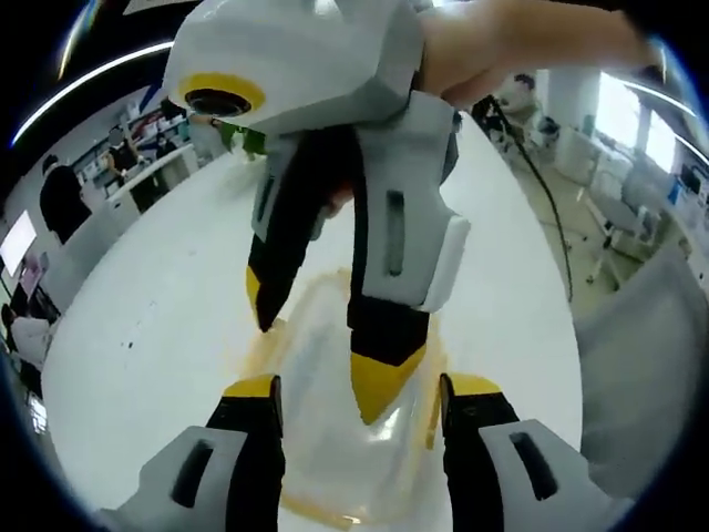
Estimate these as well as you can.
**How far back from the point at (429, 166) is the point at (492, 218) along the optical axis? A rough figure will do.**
roughly 11 inches

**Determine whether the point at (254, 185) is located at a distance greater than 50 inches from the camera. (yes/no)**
no

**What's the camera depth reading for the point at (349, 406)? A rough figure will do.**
roughly 7 inches

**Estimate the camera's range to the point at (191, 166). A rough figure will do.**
roughly 83 inches

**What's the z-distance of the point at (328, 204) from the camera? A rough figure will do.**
roughly 5 inches

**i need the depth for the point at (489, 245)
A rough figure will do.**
roughly 12 inches

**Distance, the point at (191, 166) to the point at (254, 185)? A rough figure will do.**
roughly 101 inches

